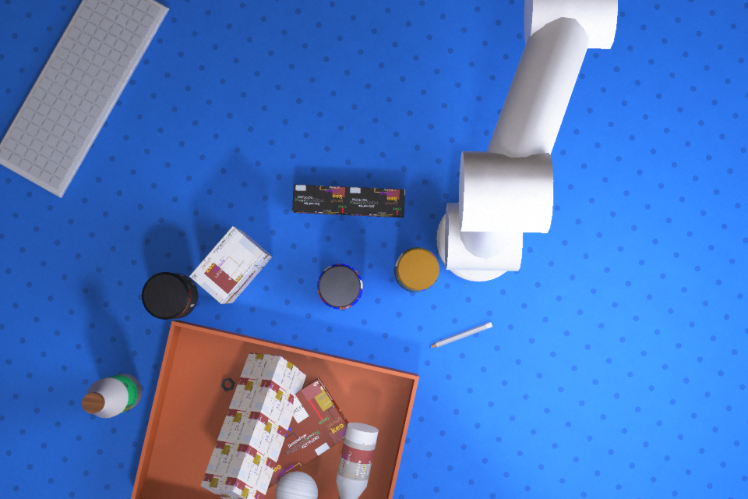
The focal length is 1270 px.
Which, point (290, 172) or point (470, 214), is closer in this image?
point (470, 214)

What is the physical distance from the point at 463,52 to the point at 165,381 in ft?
2.38

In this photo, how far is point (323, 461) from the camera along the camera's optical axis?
206.4 cm

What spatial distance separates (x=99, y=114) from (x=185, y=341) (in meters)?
0.40

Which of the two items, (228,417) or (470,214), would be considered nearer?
(470,214)

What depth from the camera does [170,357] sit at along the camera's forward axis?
6.658 ft

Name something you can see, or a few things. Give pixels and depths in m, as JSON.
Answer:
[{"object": "keyboard", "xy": [79, 90], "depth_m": 2.074}, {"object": "can", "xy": [169, 295], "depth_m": 1.967}]

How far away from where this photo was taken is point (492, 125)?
208.8 centimetres

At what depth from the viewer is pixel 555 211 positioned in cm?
208.3

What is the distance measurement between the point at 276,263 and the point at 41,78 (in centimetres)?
49.0

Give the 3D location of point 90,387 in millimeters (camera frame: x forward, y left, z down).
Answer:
(1925, 430, 210)

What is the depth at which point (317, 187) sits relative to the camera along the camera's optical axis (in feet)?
6.70

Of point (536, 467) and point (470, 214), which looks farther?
point (536, 467)

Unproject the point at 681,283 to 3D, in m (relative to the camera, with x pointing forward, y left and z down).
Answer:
(2.078, -0.504, 0.056)

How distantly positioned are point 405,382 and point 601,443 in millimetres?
334

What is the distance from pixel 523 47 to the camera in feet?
6.87

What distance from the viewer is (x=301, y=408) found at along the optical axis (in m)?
2.00

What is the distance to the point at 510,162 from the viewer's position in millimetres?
1618
